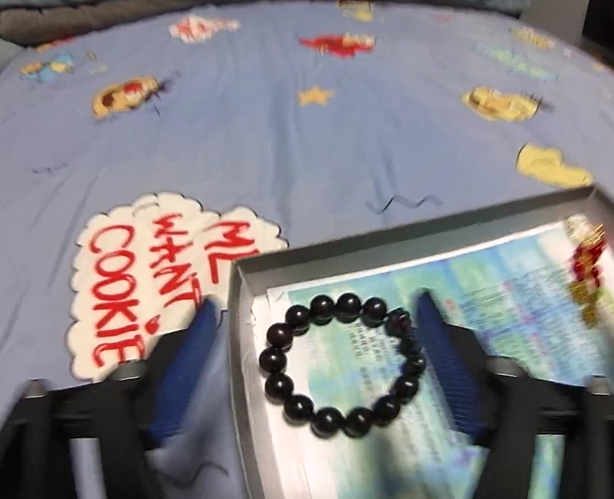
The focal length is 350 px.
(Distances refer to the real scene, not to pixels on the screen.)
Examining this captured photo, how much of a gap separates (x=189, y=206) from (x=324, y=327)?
137 mm

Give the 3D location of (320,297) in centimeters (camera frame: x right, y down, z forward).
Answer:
(0.7, 2.7, 19.7)

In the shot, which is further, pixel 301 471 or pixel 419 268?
pixel 419 268

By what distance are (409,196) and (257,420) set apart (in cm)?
19.5

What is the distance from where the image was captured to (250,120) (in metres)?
0.342

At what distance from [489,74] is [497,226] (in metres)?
0.376

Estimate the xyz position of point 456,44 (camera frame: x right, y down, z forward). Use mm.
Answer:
(287, -386, 544)

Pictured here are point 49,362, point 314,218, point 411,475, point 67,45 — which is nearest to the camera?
point 411,475

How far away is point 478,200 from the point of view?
10.24 inches

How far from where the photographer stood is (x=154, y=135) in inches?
12.73

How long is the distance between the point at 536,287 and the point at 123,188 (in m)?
0.329

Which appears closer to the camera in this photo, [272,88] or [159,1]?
[272,88]

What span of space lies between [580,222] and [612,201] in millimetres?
36

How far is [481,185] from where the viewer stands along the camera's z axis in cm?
27.3

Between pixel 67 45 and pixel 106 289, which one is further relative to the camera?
pixel 67 45

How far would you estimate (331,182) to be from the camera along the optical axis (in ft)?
0.906

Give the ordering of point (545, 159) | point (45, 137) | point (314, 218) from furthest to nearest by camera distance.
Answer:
point (45, 137) → point (545, 159) → point (314, 218)

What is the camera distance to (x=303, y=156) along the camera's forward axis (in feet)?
0.986

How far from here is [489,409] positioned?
0.070m

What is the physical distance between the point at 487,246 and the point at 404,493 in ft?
0.560

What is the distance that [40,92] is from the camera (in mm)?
402

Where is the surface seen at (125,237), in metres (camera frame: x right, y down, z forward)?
(-0.130, -0.006, 0.230)

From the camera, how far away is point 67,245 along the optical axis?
22.4cm
